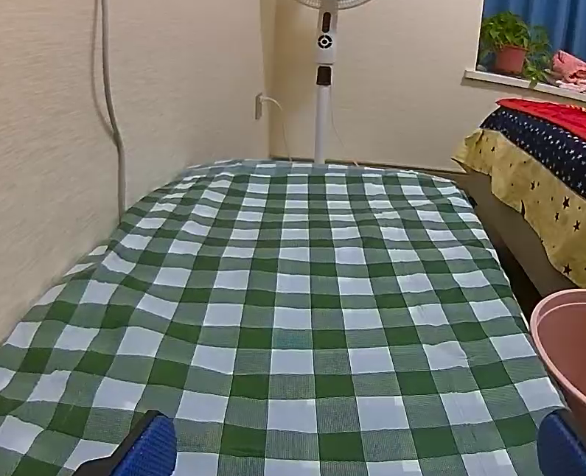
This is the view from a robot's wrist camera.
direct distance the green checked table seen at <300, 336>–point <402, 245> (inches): 8.3
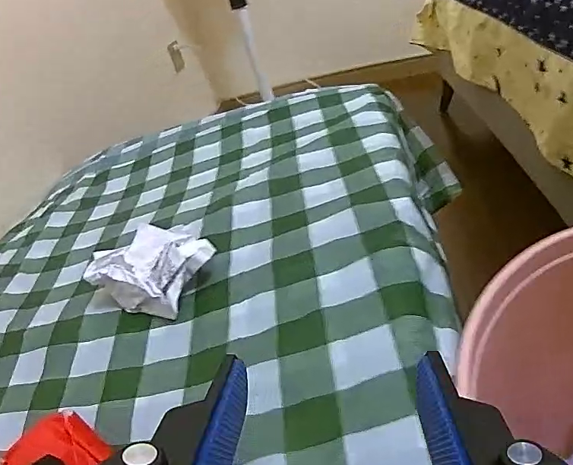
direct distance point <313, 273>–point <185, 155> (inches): 12.2
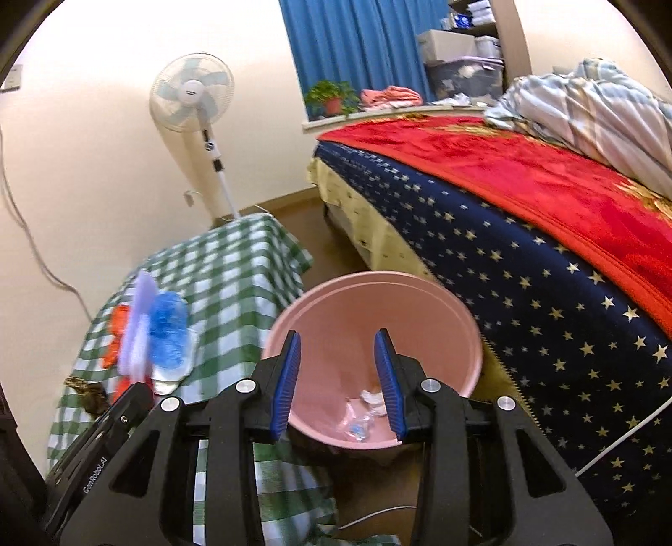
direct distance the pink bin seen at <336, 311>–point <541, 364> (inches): 11.4
